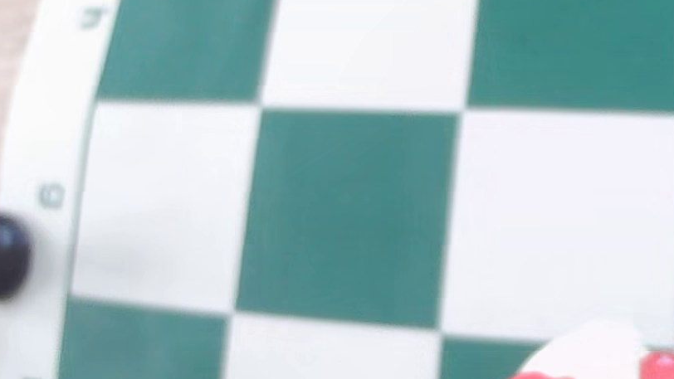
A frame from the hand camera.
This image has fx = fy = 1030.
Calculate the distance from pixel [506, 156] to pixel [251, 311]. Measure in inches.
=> Pixel [506, 156] and pixel [251, 311] sit about 2.0 inches from each other.
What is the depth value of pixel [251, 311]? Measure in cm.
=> The distance from the camera to pixel [251, 311] is 17.4 centimetres.
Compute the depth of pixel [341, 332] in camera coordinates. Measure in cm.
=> Measured from the camera, pixel [341, 332] is 16.8 centimetres away.
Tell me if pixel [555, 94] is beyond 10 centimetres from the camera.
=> Yes
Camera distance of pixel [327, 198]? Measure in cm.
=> From the lens, pixel [327, 198] is about 17.4 centimetres away.
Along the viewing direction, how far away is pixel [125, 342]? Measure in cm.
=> Seen from the camera, pixel [125, 342] lies at a depth of 18.1 centimetres.
